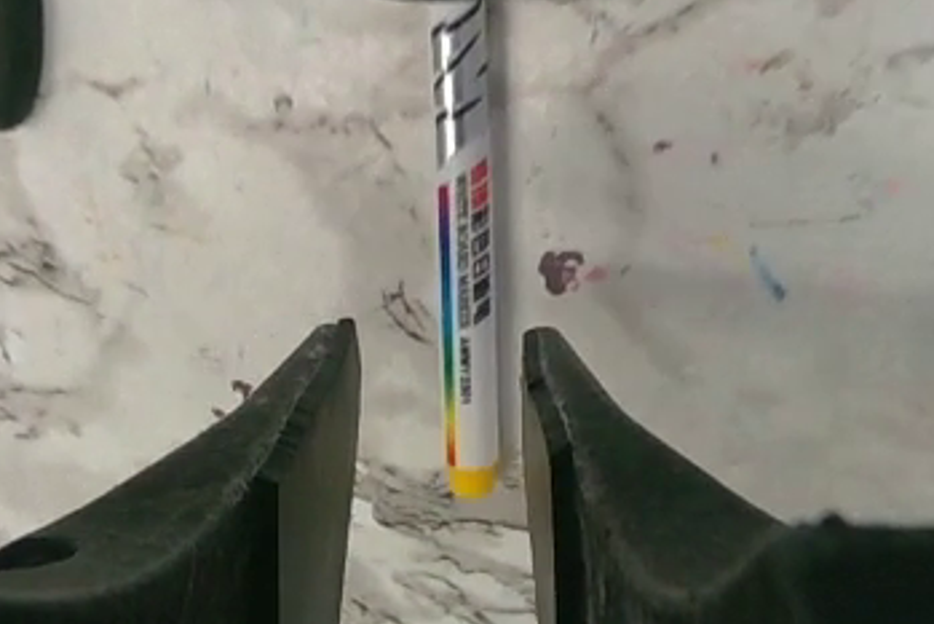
Q1. What's the forward offset of the marker seen at (461, 33) from the fingertips along the tool axis (centimetres)?
A1. 6 cm.

